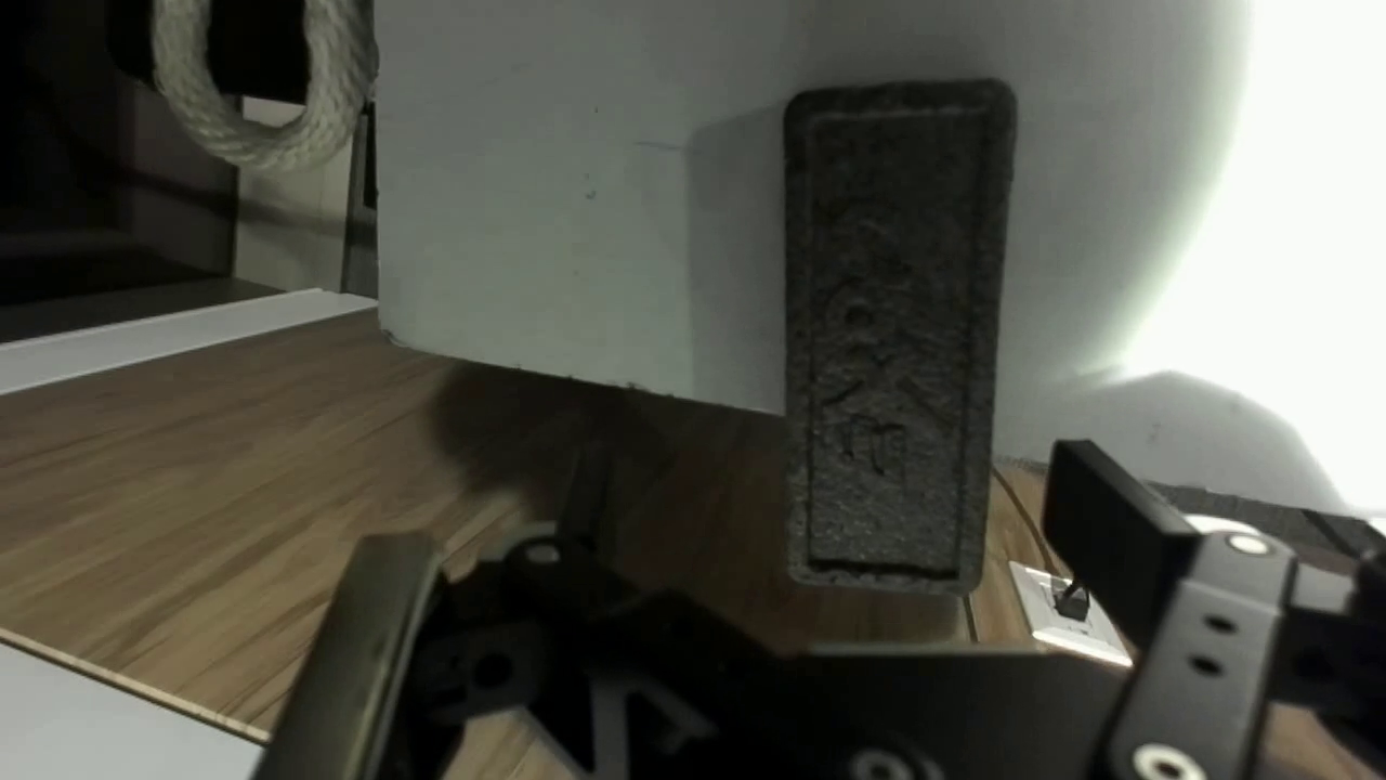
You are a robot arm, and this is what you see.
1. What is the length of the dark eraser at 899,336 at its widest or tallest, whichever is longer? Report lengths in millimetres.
Somewhere around 116 mm.
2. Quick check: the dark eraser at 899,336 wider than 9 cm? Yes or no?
no
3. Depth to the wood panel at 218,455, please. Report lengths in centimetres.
Estimated at 72.2 cm.
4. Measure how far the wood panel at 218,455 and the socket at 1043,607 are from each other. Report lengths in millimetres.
roughly 778 mm
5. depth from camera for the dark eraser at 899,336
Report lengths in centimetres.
Around 18.1 cm.
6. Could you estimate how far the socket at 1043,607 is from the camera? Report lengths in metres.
I'd estimate 0.754 m.
